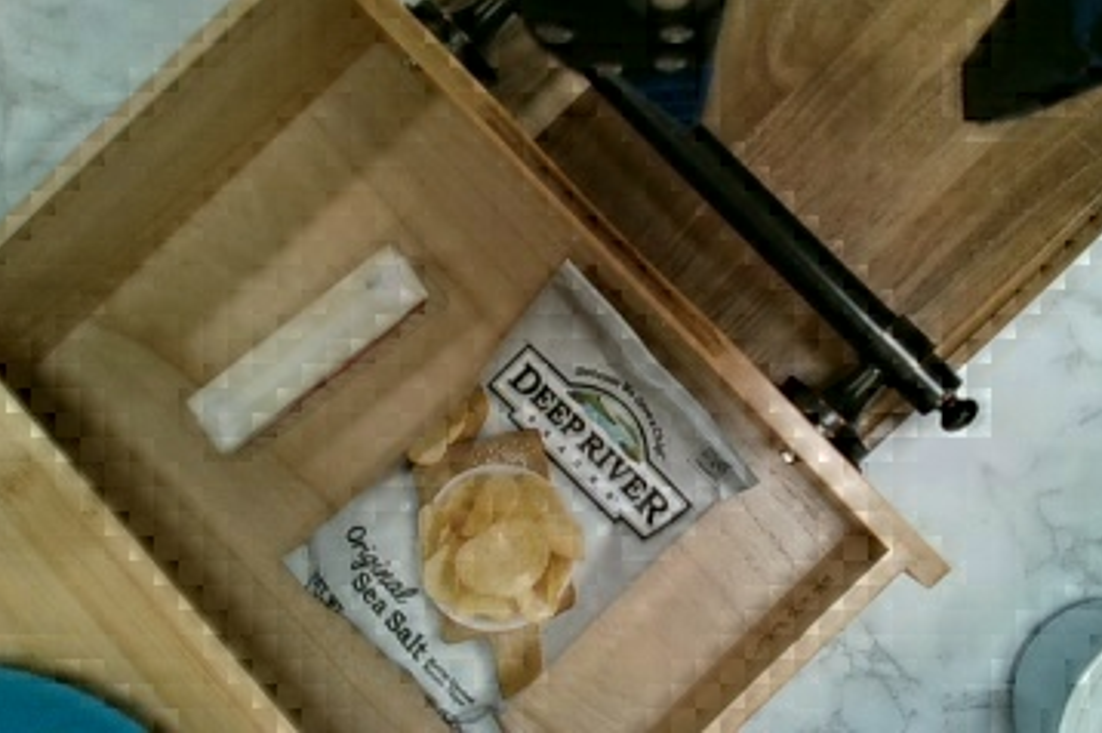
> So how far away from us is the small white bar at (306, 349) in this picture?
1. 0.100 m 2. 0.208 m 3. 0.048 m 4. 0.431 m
4
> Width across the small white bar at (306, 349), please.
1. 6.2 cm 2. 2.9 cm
2
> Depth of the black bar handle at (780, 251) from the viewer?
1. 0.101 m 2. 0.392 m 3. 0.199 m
2
